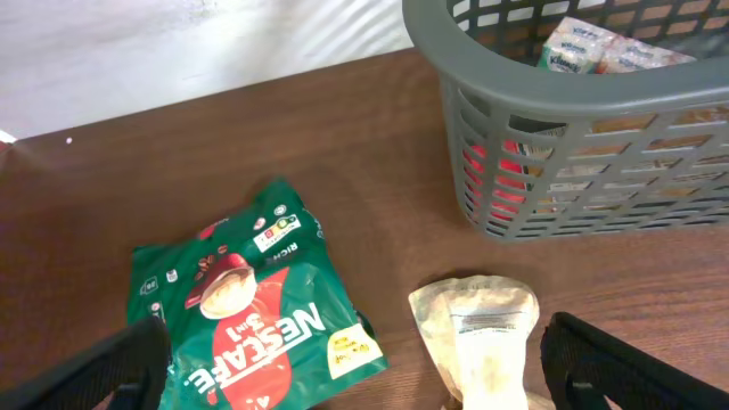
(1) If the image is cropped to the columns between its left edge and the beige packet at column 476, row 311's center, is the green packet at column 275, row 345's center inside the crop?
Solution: Yes.
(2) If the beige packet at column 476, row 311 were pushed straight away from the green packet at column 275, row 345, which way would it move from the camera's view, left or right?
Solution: Right.
